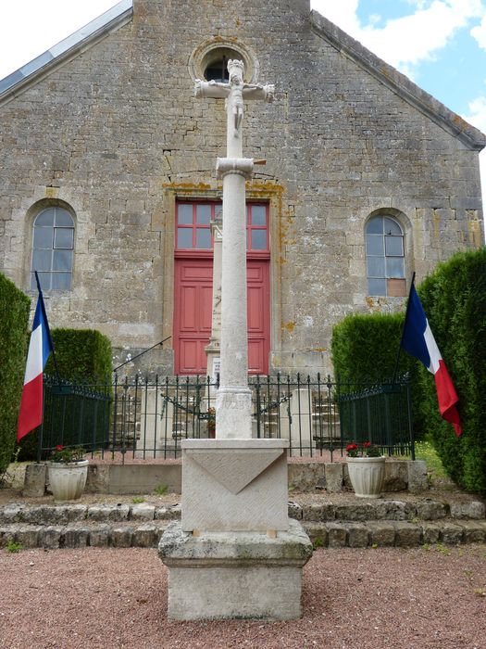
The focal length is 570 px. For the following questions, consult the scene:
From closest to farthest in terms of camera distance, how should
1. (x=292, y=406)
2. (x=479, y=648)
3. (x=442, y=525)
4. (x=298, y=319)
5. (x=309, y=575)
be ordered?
(x=479, y=648), (x=309, y=575), (x=442, y=525), (x=292, y=406), (x=298, y=319)

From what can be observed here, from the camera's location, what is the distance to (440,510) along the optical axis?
5273mm

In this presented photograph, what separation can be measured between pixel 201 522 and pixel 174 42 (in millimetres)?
12242

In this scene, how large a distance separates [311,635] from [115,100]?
1200 centimetres

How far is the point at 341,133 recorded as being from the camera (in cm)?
1276

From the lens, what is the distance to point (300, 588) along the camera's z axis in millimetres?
3207

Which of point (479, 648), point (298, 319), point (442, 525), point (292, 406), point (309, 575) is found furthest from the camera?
point (298, 319)

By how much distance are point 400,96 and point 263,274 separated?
514cm

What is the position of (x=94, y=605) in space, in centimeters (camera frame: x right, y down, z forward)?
(-91, 172, 350)

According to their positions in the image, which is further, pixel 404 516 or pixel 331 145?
pixel 331 145

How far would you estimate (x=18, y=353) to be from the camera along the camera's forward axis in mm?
6742

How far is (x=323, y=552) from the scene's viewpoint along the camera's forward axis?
15.4ft

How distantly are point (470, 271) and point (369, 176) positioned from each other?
7.61 metres

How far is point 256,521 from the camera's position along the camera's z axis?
3.34 meters

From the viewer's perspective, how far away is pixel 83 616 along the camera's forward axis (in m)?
3.33

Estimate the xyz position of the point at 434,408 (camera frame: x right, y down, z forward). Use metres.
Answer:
(2.07, 0.91, 6.18)

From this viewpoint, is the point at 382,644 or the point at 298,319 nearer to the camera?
the point at 382,644

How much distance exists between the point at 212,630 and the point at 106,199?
10424 millimetres

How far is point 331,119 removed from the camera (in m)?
12.8

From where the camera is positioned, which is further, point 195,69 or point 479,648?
point 195,69

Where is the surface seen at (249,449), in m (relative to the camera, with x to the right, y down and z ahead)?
(0.04, 0.72, 3.31)

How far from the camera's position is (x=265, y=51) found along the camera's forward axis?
13.0 metres

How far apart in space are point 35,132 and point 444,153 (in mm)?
8970
